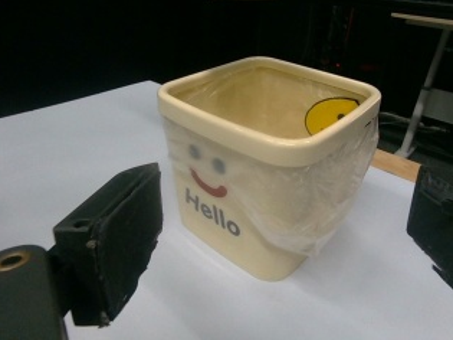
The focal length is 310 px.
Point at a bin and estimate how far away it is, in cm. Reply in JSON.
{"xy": [271, 120], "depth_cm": 37.7}
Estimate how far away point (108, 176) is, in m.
0.406
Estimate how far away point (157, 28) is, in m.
1.163
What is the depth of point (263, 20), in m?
1.816
